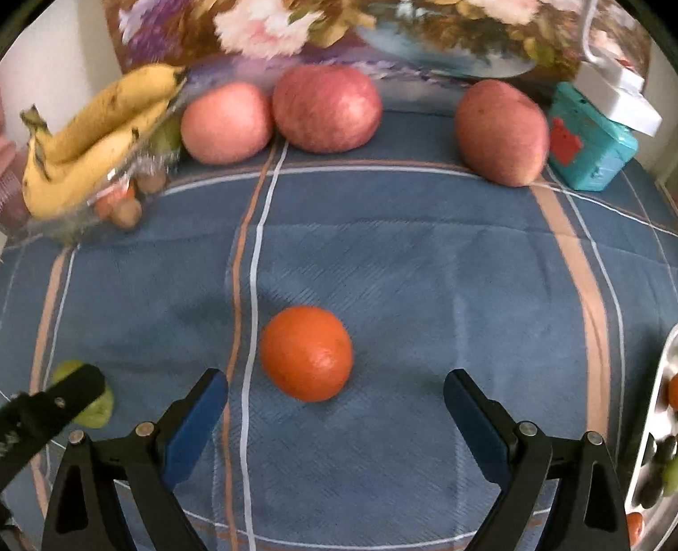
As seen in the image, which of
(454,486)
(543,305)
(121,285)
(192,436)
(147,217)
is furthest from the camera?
(147,217)

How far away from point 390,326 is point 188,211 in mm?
153

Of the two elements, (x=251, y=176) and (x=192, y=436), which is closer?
(x=192, y=436)

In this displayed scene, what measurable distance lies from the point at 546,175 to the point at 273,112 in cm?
23.2

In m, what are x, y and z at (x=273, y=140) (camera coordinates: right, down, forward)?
(-0.052, -0.111, 0.201)

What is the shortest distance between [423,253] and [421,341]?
47 millimetres

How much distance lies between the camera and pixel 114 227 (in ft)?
0.566

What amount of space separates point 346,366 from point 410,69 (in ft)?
0.776

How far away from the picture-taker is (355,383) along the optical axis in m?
0.116

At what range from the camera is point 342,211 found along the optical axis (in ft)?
0.516

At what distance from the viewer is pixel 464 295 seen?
0.131 meters

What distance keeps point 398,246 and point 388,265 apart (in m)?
0.014

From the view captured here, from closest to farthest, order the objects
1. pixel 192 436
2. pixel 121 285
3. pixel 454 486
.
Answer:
pixel 192 436
pixel 454 486
pixel 121 285

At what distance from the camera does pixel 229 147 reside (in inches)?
6.73

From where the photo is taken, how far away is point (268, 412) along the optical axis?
0.112m

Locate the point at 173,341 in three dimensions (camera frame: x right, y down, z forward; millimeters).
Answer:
(-91, 35, 128)

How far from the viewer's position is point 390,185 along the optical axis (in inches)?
6.57

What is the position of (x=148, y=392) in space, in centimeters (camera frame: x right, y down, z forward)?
(-10.6, 6.3, 11.5)

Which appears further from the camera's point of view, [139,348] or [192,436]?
[139,348]

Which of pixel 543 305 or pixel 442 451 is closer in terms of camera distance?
pixel 442 451

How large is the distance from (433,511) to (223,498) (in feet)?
0.333

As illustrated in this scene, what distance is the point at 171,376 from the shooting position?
11.9cm

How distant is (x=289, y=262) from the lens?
0.471 ft
